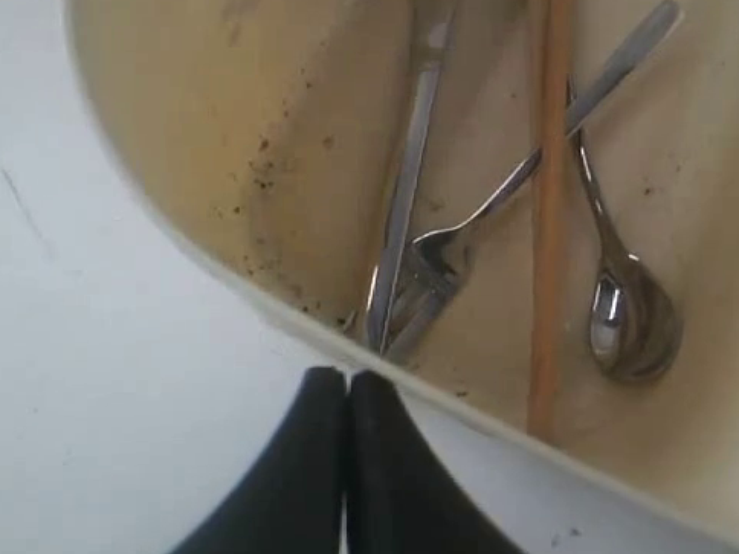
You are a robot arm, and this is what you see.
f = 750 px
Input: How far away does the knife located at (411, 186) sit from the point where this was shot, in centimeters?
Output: 26.3 centimeters
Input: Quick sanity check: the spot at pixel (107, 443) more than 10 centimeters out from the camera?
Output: yes
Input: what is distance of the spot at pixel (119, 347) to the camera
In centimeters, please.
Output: 25.0 centimeters
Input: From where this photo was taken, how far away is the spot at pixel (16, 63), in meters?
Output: 0.269 meters
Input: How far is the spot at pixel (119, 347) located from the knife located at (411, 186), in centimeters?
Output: 11.3 centimeters
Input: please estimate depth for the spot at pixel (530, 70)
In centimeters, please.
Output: 27.6 centimeters
